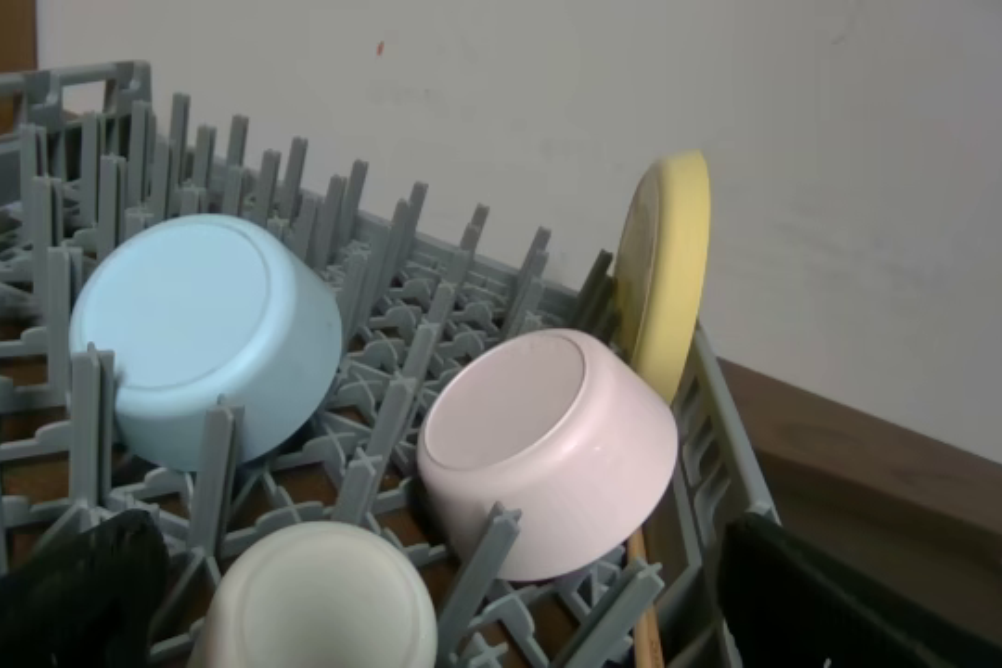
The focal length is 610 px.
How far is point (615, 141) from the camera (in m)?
0.551
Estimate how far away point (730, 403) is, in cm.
31.7
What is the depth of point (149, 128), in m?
0.510
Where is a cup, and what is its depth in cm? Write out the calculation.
Pixel: (321, 598)
Edges: (214, 594), (429, 594)
Apparent size = 429 − 214 = 215 px
True size ≈ 5.5 cm
Distance from the camera = focal length × true size / apparent size = 610 × 5.5 / 215 = 15.6 cm
